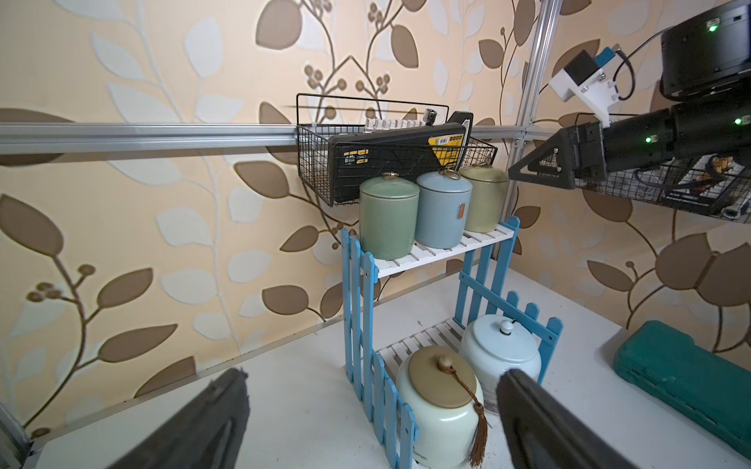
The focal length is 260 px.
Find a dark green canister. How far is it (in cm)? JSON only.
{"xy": [389, 196], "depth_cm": 31.6}
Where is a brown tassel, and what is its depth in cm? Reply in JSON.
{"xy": [478, 451], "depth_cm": 35.9}
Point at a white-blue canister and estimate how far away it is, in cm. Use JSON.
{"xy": [444, 188], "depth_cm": 35.2}
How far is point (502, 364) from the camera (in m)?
0.401
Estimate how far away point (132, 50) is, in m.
0.338
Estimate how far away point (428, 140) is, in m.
0.420
